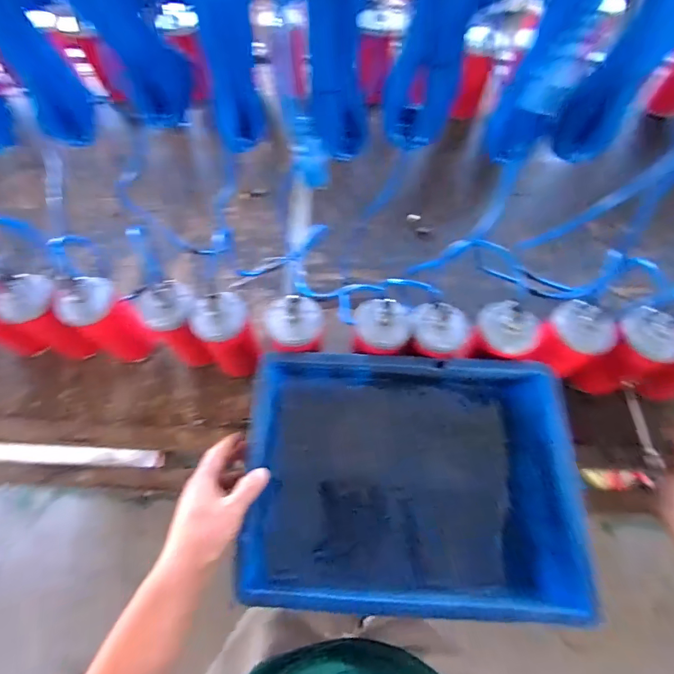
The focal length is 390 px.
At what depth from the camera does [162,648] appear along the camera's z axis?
0.341 metres

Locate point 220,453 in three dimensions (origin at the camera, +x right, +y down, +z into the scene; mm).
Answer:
(-141, 140, 478)

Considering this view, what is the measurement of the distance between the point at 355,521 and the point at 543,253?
0.676m

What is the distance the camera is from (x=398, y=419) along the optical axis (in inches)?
24.02

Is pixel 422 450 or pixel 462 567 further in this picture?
pixel 422 450

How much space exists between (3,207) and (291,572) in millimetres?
981

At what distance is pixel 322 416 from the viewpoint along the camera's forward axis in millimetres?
620

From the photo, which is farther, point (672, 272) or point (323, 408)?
point (672, 272)

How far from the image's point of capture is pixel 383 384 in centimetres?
61.4

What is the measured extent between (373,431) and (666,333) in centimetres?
41.6

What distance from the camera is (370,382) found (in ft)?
2.023

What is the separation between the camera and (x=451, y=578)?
0.526 m

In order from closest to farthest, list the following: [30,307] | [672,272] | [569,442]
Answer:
[569,442] < [30,307] < [672,272]

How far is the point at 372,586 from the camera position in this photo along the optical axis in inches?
21.19

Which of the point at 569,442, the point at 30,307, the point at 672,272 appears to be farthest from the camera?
the point at 672,272

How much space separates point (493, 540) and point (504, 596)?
0.075 meters

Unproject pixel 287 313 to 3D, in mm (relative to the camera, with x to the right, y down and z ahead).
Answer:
(-68, -32, 532)

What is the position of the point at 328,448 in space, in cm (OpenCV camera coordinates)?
(-1.4, 17.1, 61.3)

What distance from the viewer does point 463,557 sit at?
0.539 meters

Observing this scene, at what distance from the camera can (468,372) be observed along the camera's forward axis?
0.555m

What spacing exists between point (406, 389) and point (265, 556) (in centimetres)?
30.4

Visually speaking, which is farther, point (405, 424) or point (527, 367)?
point (405, 424)

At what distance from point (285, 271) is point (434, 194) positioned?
1.322ft
